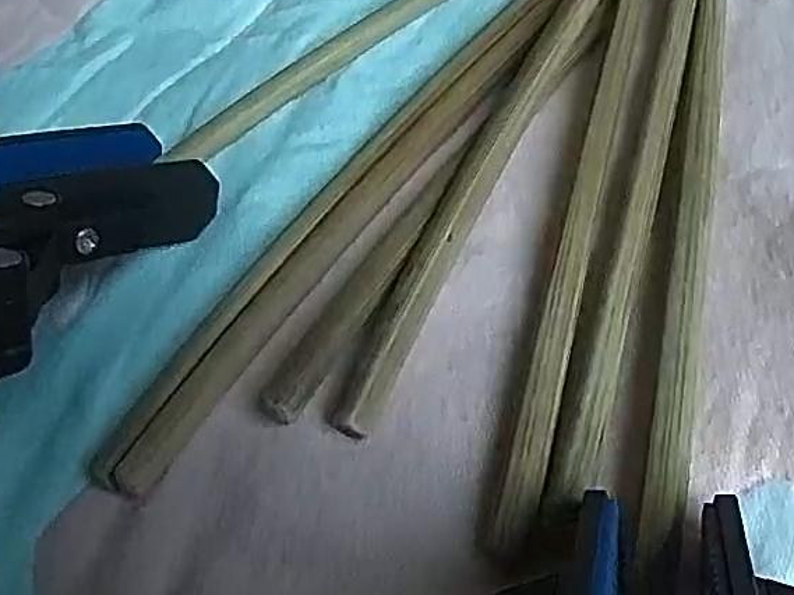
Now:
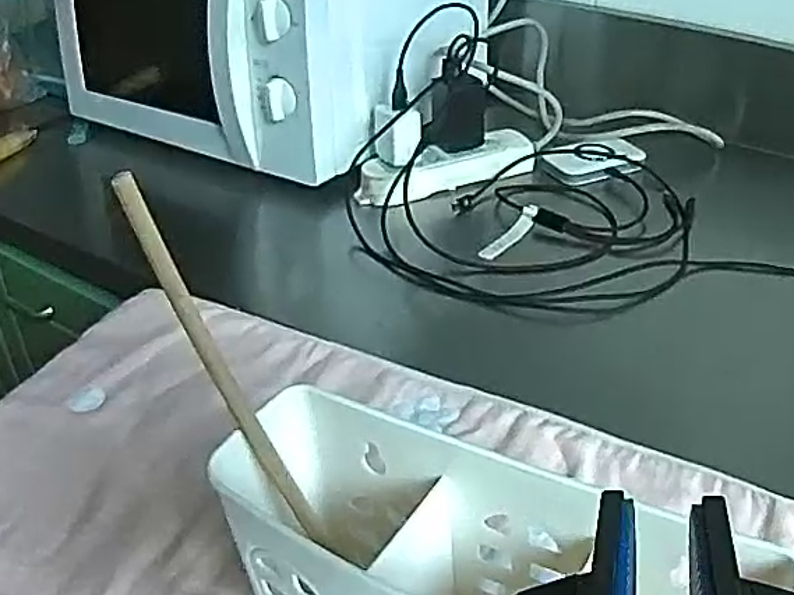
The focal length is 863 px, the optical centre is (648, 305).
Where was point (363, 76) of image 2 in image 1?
out of view
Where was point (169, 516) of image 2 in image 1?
out of view
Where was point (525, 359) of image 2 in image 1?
out of view
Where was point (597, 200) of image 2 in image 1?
out of view
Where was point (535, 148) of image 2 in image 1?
out of view
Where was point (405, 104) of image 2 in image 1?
out of view
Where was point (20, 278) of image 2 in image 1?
out of view
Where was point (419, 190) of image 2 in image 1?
out of view
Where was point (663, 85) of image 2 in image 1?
out of view
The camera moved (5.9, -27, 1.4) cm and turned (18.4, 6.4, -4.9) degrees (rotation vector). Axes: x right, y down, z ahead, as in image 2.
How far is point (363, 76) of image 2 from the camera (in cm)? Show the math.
In image 1: out of view, so can't triangulate
Depth by eye ≈ 74.1 cm
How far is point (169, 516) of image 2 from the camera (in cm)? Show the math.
In image 1: out of view, so can't triangulate
Depth by eye ≈ 40.5 cm
